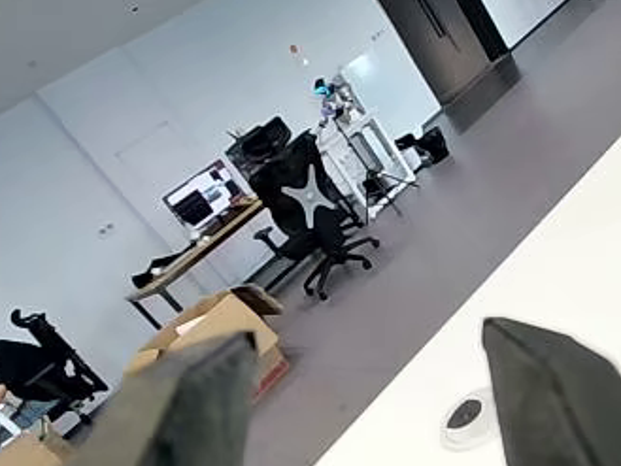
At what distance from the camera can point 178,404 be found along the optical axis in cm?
7.0

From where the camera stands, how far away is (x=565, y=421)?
0.210ft

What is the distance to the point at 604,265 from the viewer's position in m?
0.473

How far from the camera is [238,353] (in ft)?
0.295

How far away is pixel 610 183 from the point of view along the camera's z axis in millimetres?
610

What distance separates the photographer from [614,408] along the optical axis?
64 millimetres
